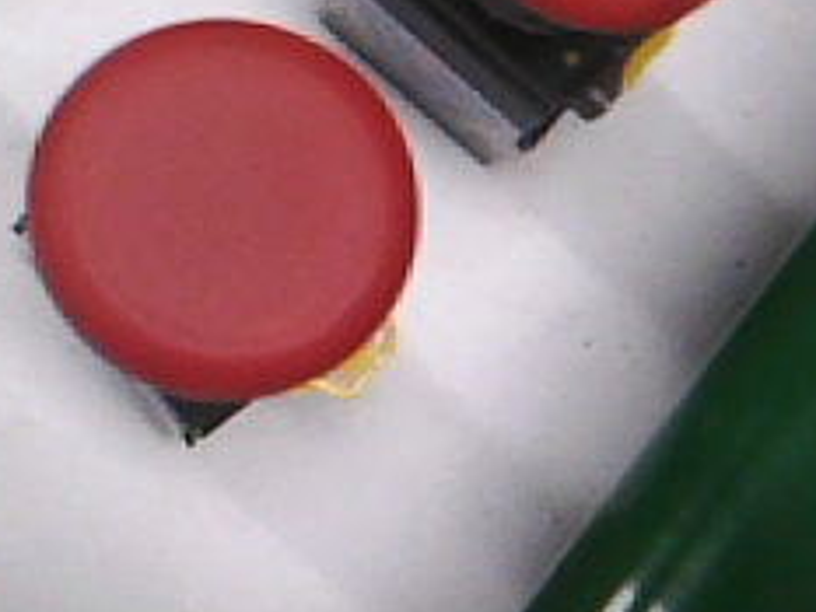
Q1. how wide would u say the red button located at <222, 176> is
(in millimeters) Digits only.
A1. 37

